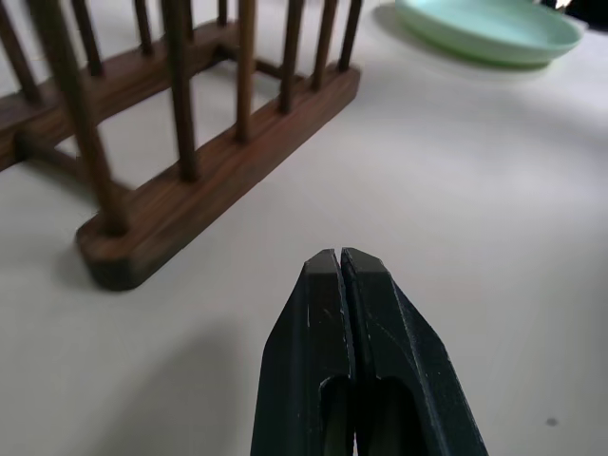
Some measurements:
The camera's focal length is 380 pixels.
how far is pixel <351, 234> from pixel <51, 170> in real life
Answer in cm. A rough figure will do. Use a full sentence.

The straight-line distance between pixel <51, 170> and pixel <351, 234> is 15 cm.

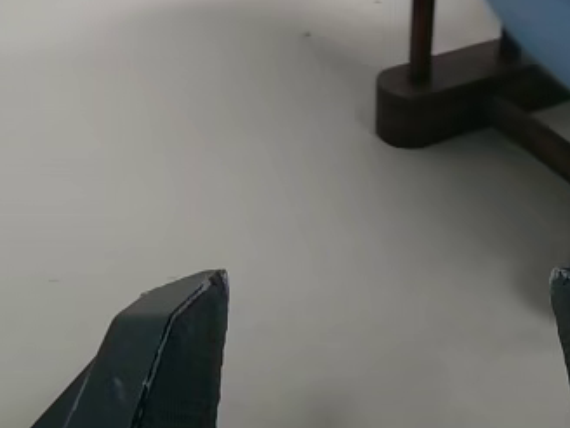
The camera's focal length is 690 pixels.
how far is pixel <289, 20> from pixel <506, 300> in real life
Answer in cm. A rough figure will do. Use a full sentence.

The straight-line distance between pixel <506, 300> and pixel <289, 20> is 18 cm.

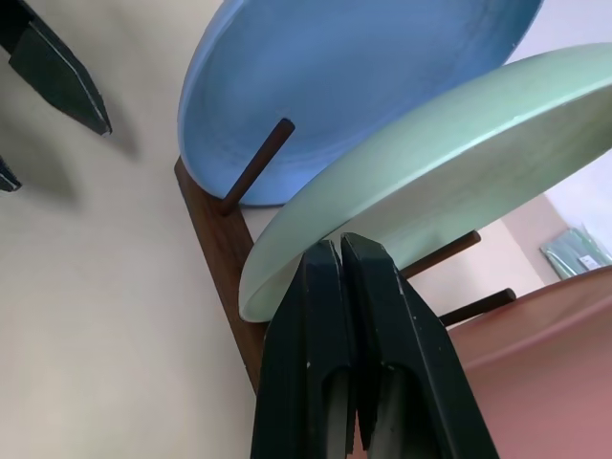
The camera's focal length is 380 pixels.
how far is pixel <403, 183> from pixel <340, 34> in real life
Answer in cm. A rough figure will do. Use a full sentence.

The straight-line distance between pixel <340, 34> and pixel <403, 183> is 11 cm.

